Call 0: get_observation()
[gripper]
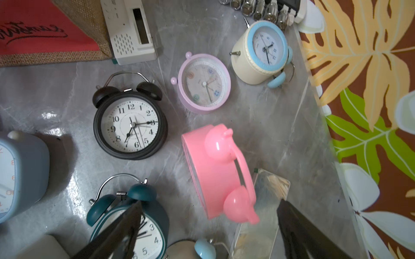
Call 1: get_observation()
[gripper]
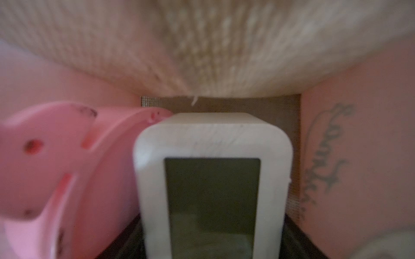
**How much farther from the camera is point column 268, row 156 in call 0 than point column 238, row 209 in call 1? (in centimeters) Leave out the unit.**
21.0

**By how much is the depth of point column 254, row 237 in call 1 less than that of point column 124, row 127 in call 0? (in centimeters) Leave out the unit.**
11.7

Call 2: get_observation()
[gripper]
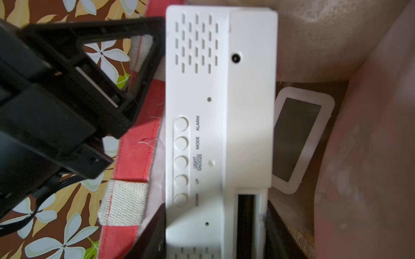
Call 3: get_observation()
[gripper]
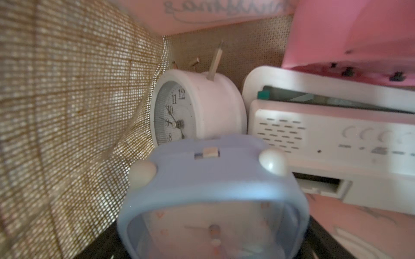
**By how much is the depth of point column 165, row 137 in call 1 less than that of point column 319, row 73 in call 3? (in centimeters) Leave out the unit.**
4.0

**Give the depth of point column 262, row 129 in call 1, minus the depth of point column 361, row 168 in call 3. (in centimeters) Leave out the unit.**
-3.0

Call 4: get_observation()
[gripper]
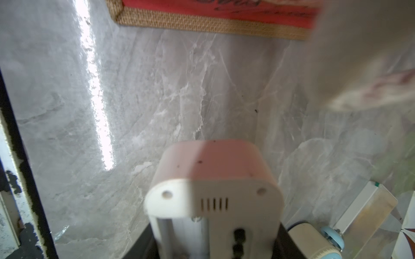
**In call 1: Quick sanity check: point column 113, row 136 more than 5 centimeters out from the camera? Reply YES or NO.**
YES

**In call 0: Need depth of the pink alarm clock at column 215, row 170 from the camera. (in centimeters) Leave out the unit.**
14.3

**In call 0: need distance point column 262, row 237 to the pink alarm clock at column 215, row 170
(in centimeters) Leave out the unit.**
18.3

